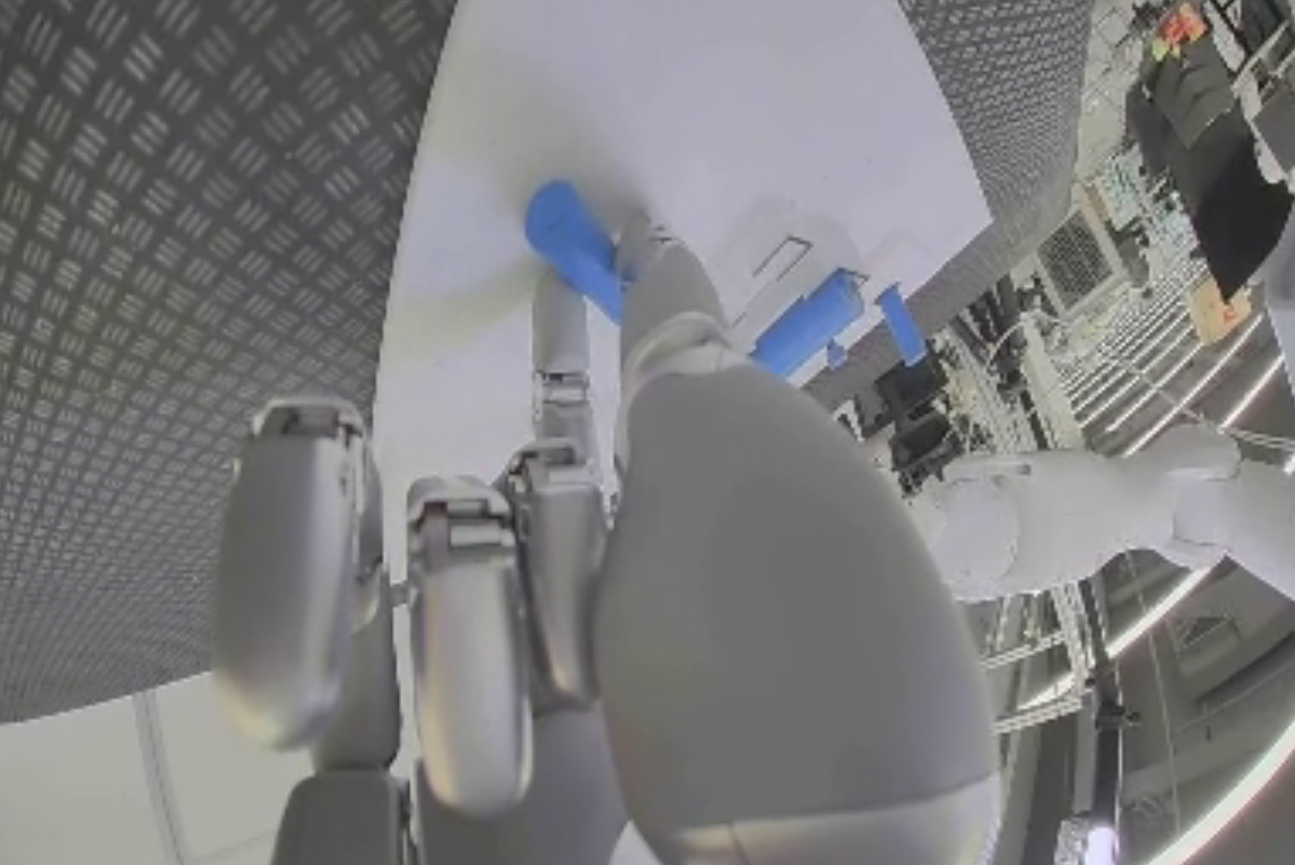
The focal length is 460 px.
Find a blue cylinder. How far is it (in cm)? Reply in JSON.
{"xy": [561, 225], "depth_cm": 10.2}
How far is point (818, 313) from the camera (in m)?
0.179
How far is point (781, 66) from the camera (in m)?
0.099
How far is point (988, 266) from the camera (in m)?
0.431
